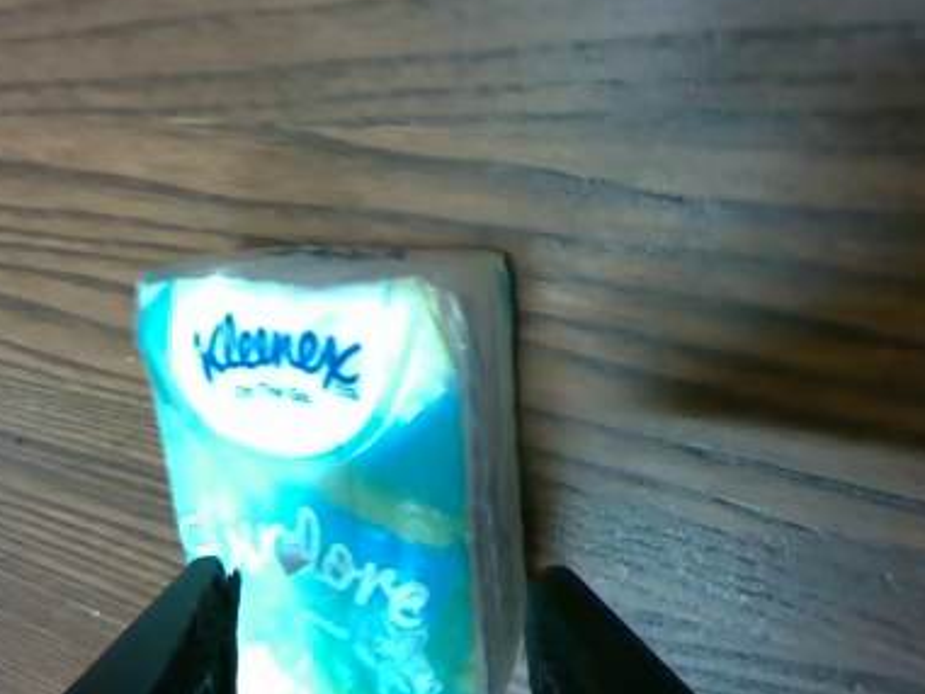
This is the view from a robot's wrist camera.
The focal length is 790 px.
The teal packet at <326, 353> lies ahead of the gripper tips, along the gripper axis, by 0.8 inches.
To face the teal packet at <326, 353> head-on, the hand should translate 0.4 inches left and 1.0 inches up.
